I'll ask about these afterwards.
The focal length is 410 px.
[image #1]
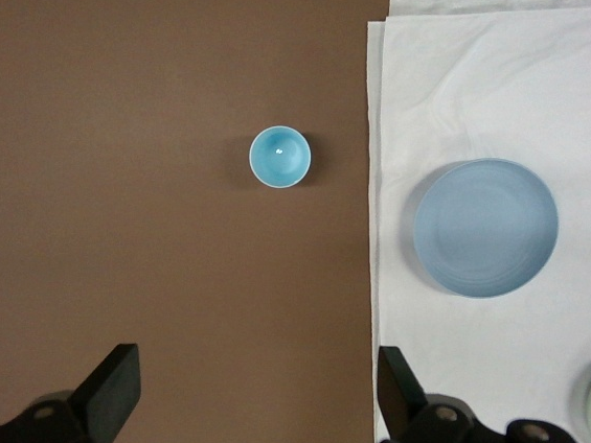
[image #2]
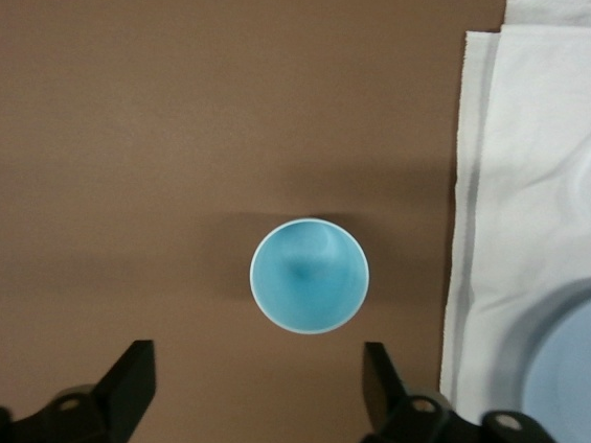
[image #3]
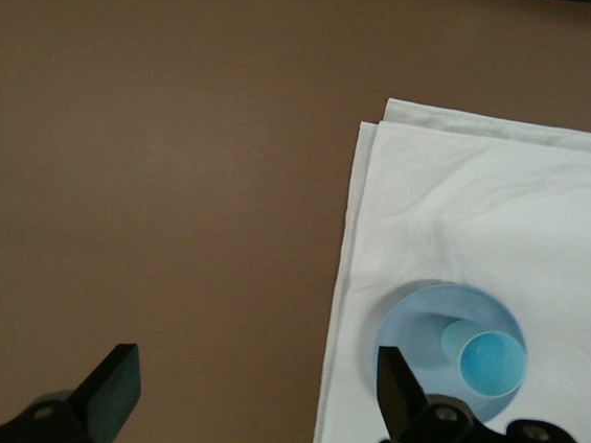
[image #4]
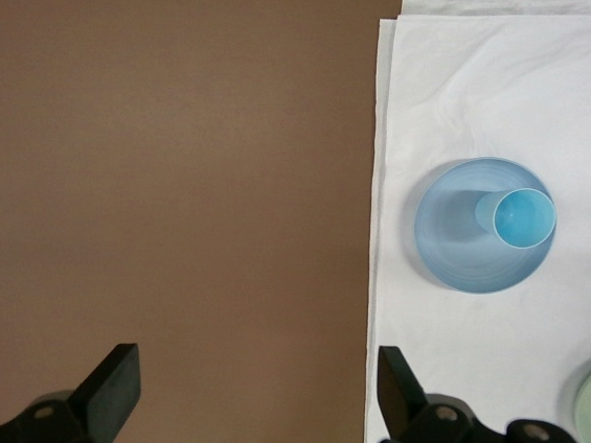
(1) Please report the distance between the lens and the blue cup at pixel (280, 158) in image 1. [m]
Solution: 0.569
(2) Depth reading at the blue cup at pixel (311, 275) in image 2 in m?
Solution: 0.335
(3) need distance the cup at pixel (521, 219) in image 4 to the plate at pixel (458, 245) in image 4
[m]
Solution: 0.088
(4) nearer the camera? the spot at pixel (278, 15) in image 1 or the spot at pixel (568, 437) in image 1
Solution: spot at pixel (568, 437) in image 1
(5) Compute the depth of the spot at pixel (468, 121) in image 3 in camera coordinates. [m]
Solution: 0.529
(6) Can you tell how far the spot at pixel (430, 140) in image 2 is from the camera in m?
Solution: 0.327
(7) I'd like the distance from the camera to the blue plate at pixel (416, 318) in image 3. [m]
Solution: 0.537
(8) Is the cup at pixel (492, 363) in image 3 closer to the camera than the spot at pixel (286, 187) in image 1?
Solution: Yes.
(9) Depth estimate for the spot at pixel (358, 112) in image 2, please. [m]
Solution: 0.323
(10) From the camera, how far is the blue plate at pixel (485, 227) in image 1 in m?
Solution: 0.576
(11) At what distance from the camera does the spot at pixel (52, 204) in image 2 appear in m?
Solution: 0.329
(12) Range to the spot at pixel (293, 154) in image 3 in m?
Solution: 0.535
